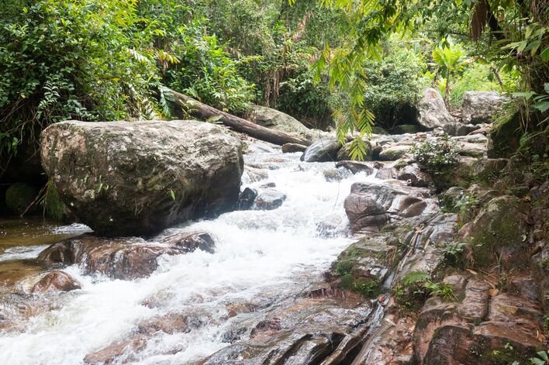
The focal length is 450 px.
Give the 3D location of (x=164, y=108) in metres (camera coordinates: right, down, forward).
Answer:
(-2.56, -1.70, 10.19)

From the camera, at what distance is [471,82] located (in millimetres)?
18320

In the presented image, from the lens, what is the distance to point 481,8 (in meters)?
3.35

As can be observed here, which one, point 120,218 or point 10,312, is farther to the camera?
point 120,218

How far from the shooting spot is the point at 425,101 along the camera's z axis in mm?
16620

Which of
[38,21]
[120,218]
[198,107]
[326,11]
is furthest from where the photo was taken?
[198,107]

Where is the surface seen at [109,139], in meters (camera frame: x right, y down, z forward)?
(-2.27, -0.59, 6.00)

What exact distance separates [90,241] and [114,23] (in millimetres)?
4485

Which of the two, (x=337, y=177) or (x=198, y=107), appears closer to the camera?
(x=337, y=177)

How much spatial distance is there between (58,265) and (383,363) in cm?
444

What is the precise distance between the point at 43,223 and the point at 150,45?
6247 mm

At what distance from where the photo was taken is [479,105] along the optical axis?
14.5 metres

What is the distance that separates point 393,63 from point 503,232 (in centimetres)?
1451

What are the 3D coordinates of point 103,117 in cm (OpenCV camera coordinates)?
(-308, -117, 784)

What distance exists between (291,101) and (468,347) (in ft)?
52.2

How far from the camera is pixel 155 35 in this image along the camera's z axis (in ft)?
41.9

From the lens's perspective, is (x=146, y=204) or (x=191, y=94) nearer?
(x=146, y=204)

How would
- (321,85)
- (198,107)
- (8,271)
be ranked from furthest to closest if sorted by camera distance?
(321,85), (198,107), (8,271)

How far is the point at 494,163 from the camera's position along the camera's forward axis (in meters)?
3.97

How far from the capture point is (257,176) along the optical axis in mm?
9489

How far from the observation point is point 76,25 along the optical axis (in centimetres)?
759

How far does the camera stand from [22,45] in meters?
7.45

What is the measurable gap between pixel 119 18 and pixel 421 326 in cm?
774
